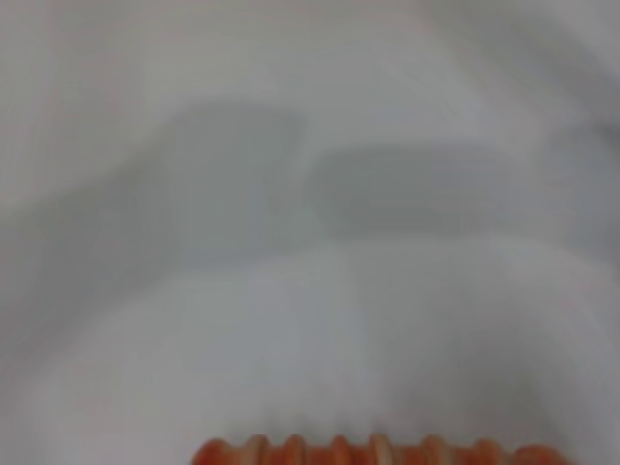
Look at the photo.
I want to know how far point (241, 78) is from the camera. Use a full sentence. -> The estimated depth of point (241, 78) from the camera is 0.360 m.
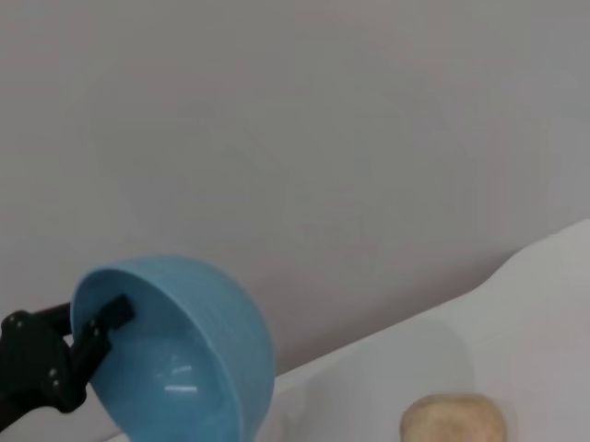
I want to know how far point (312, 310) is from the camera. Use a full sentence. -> The estimated depth of point (312, 310) from the camera is 0.561 m.
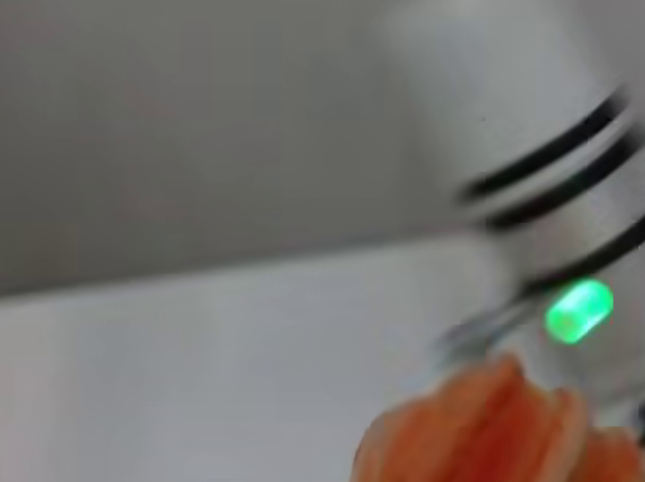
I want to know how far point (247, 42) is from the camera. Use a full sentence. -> The estimated depth of point (247, 42) from the camera is 0.725 m.
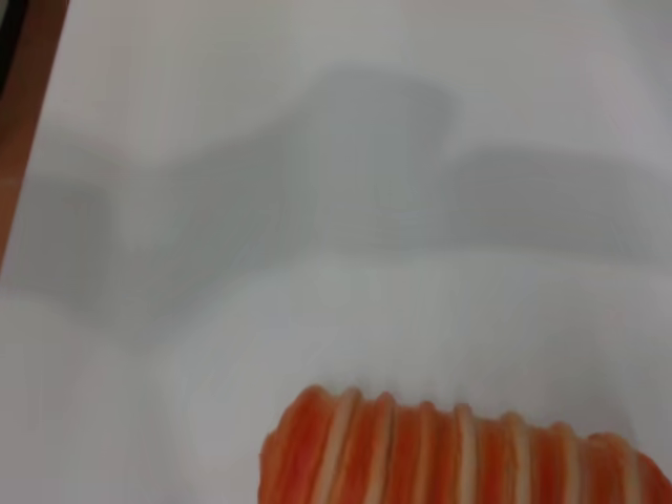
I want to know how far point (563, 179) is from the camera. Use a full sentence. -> The estimated depth of point (563, 179) from the camera is 0.321 m.
